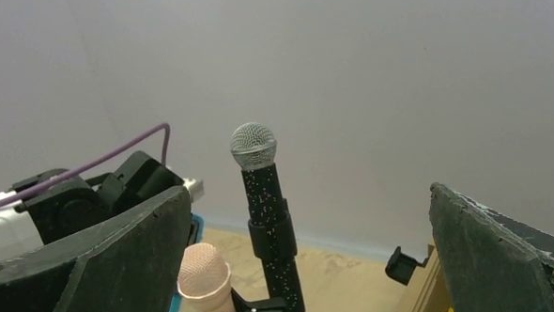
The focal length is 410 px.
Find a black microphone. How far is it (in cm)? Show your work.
Pixel: (271, 231)
Opposite edges: (255, 252), (295, 241)
Apparent span = √((295 − 255)² + (252 − 241)²) = 41 px
True span ≈ 4.6 cm
Depth = focal length × true span / apparent span = 410 × 4.6 / 41 = 46.0 cm
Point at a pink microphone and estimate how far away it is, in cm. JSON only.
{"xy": [205, 273], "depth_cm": 36.0}
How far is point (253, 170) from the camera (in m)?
0.438
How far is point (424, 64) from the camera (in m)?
0.633
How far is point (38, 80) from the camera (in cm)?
83.4
